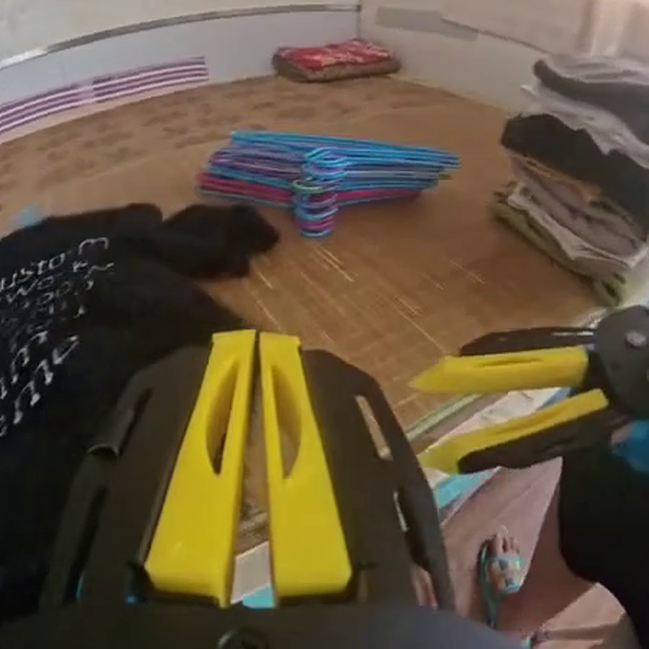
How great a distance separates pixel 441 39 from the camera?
165.6cm

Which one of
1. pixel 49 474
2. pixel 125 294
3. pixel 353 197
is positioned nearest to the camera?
pixel 49 474

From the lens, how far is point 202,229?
0.577m

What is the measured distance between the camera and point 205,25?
62.72 inches

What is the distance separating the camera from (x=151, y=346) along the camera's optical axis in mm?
422

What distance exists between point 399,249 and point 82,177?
0.859 m

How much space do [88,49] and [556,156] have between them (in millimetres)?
1867

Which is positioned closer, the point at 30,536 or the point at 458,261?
the point at 30,536

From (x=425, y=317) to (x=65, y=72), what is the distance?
1.874 m

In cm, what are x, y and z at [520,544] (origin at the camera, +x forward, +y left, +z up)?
(77.4, -44.7, -47.5)

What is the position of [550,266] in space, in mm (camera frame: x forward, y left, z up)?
(643, -389, 97)

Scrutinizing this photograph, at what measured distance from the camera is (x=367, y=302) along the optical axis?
21.49 inches

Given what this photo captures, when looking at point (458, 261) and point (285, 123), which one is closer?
point (458, 261)

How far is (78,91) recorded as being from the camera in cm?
142.8

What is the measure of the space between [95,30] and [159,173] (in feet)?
3.877

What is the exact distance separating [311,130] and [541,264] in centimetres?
81.0

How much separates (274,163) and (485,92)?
4.584ft

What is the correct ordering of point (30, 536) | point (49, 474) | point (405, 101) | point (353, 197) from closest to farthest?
point (30, 536) → point (49, 474) → point (353, 197) → point (405, 101)

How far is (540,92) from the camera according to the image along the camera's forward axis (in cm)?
55.8

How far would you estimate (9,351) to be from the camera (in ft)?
1.347

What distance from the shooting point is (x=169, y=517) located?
66 mm

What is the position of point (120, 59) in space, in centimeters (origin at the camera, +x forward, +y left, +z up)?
(146.8, 89.0, 122.7)
